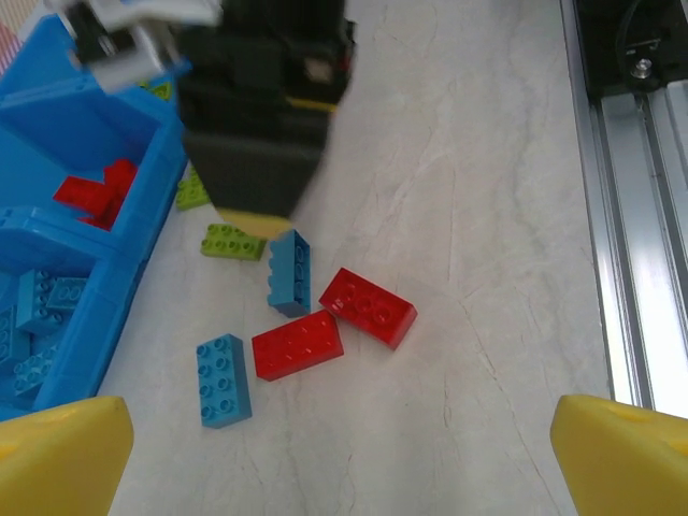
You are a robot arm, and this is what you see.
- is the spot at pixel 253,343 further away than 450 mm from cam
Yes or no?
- No.
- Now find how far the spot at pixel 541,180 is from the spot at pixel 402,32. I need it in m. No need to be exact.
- 0.24 m.
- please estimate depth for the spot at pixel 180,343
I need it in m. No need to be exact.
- 0.37 m.
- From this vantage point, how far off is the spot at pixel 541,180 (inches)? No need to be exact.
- 12 in.
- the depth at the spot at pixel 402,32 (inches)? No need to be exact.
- 18 in.
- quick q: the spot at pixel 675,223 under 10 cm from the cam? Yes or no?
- No.
